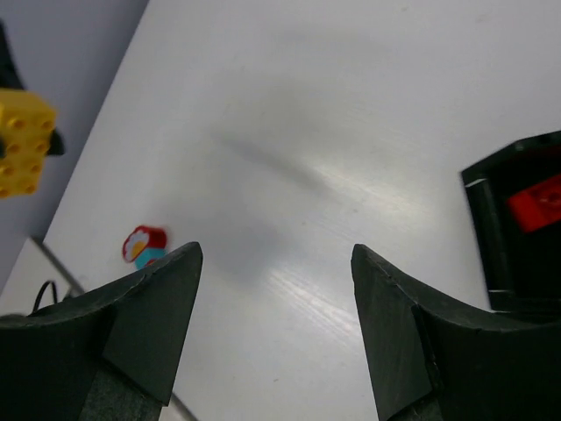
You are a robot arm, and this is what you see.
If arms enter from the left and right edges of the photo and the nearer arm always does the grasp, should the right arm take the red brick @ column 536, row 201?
yes
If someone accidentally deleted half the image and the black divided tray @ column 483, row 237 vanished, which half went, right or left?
right
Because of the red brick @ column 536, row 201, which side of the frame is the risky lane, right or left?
right
